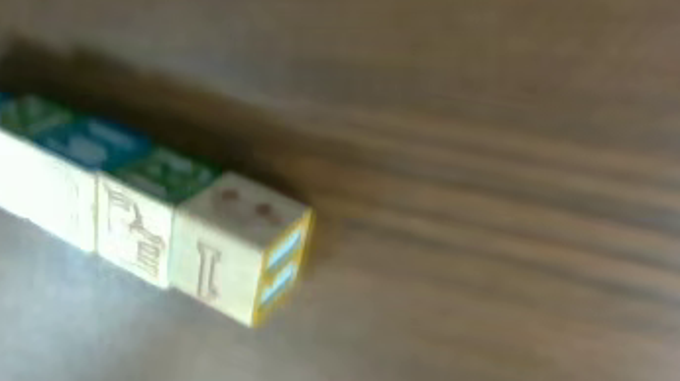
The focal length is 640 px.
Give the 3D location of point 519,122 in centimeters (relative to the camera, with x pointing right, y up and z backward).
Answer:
(4.3, 1.7, -16.0)

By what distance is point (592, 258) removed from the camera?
165mm

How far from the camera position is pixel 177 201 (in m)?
0.181

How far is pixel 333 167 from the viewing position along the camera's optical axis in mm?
187

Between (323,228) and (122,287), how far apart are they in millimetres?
100

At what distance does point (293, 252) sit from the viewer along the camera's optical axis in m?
0.192

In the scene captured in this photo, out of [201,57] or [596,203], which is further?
[201,57]

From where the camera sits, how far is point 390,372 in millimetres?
206

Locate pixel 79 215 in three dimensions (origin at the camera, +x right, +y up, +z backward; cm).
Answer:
(-8.2, -0.8, -19.4)

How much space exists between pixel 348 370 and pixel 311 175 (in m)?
0.069

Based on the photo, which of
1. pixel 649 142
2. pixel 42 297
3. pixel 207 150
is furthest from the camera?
pixel 42 297

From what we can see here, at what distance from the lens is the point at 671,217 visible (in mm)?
154

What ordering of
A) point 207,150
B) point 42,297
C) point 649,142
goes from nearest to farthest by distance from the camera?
point 649,142, point 207,150, point 42,297

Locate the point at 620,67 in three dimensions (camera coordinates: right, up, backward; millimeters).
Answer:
(61, 27, -147)

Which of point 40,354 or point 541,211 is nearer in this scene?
point 541,211

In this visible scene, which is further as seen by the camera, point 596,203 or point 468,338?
point 468,338

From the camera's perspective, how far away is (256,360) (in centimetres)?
23.1

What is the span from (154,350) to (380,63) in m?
0.156

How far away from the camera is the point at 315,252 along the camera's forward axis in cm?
20.1

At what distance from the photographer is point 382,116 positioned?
175 mm

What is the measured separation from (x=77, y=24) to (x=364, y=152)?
109 millimetres

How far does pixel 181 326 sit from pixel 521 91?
0.154 metres

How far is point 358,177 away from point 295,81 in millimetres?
33
